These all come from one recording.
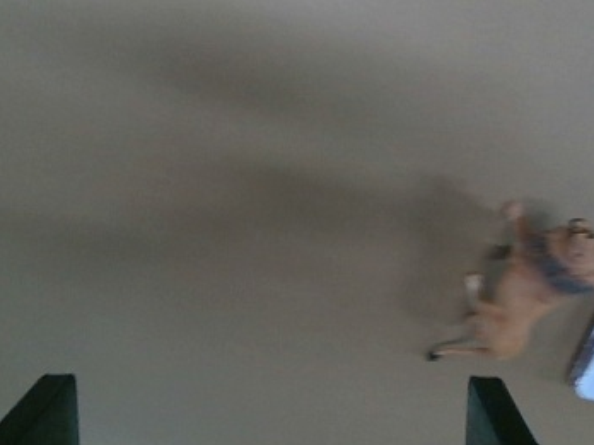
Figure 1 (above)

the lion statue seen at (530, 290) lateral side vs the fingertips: right
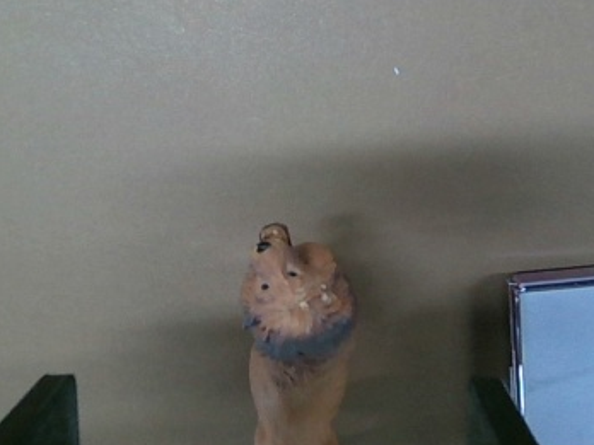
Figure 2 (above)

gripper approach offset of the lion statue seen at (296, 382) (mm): 27
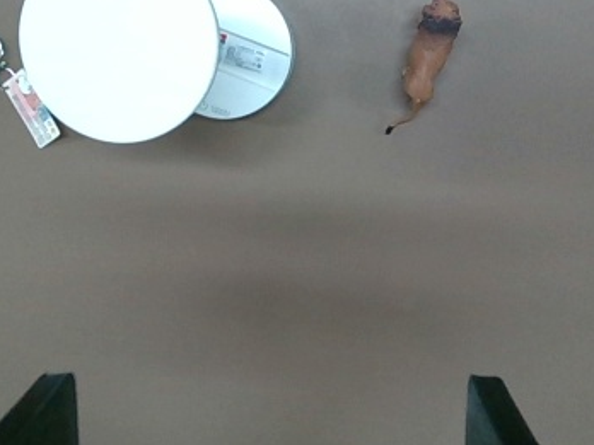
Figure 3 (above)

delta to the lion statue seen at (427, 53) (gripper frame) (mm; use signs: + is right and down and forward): [100, -101, 384]
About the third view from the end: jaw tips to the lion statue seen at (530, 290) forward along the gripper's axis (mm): 181
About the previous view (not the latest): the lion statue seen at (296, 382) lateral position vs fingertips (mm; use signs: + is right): 4
